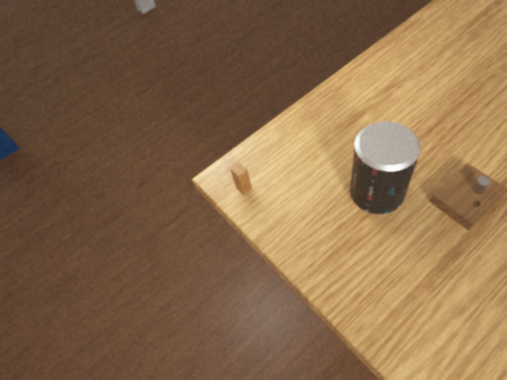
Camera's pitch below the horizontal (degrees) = 56
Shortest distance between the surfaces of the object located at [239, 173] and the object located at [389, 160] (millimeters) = 139
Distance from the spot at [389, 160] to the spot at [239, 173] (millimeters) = 197
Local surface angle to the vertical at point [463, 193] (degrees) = 90
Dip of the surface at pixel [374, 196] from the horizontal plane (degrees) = 90
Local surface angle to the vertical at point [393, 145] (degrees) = 90
